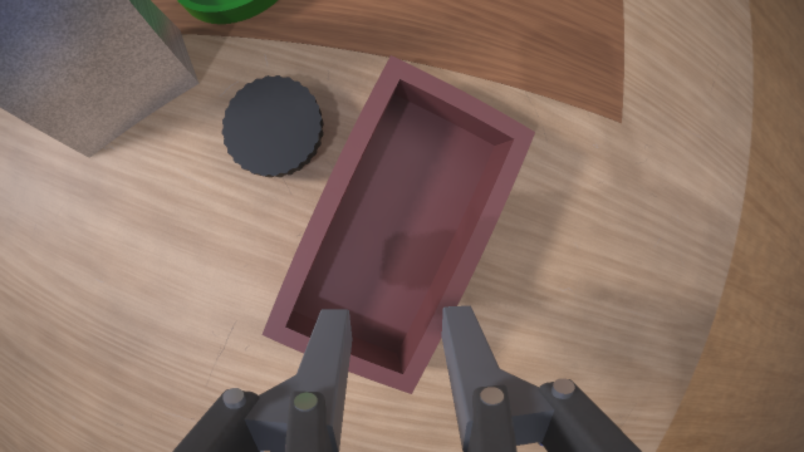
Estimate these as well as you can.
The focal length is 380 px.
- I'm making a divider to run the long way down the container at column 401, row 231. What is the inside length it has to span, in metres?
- 0.09 m
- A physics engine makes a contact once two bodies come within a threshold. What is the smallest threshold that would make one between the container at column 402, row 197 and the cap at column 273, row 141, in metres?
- 0.01 m
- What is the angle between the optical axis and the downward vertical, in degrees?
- 8 degrees
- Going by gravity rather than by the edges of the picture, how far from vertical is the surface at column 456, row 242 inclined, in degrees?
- 2 degrees
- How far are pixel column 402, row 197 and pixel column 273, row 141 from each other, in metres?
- 0.05 m
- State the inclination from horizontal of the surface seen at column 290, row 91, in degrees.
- 0 degrees
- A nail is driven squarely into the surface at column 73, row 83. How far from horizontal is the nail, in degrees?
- 18 degrees
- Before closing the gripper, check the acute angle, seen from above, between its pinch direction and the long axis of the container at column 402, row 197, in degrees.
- 63 degrees
